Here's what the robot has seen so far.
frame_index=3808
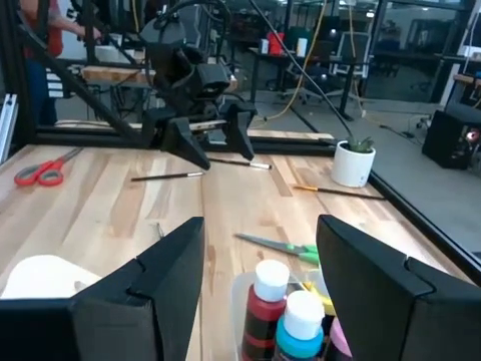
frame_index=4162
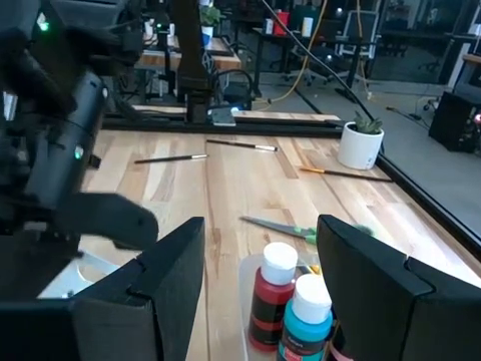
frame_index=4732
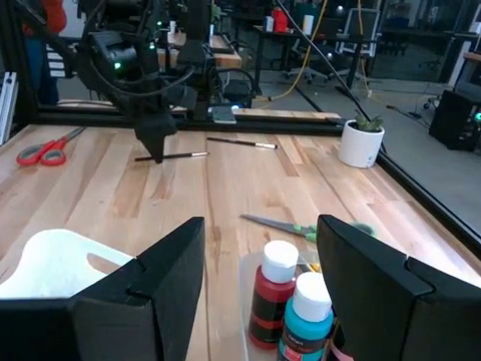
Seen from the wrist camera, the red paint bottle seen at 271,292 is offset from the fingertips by 0.6 inches to the right.
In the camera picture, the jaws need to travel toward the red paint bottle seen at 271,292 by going down.
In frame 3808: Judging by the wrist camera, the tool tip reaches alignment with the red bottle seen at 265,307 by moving down.
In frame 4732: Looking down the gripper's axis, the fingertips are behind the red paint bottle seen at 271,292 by 4.2 inches.
